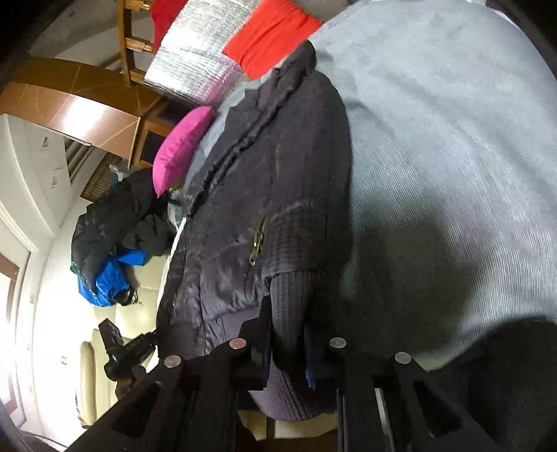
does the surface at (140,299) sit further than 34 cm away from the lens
yep
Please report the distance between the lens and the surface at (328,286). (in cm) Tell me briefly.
The camera is separated from the surface at (328,286) by 12.1 cm.
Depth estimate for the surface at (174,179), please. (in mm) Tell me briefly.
The estimated depth of the surface at (174,179) from the camera is 740 mm.
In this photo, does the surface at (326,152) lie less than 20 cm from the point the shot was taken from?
yep
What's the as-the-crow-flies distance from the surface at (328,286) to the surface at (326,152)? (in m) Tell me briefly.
The estimated distance from the surface at (326,152) to the surface at (328,286) is 0.091 m.
